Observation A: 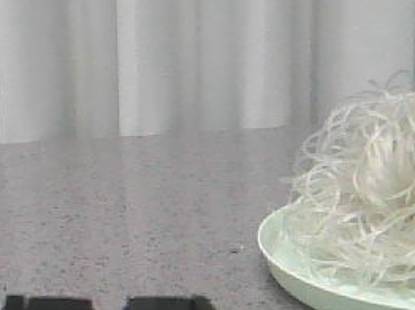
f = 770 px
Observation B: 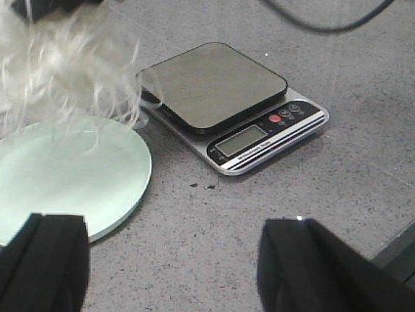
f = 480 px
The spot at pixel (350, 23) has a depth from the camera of 713 mm.
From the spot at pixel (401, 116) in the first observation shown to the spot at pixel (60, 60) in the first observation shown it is 453 mm.
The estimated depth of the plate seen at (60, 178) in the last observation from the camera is 479 mm.
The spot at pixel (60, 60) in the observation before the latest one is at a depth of 791 mm.
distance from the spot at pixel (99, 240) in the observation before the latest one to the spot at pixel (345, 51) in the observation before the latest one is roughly 423 mm
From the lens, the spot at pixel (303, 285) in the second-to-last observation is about 394 mm away.
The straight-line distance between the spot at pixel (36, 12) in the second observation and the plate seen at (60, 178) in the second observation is 196 mm.
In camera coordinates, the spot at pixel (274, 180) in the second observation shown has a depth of 477 mm.
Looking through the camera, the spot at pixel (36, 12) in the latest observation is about 330 mm away.
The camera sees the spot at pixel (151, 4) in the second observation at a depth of 799 mm.
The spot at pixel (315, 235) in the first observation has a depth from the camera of 432 mm.
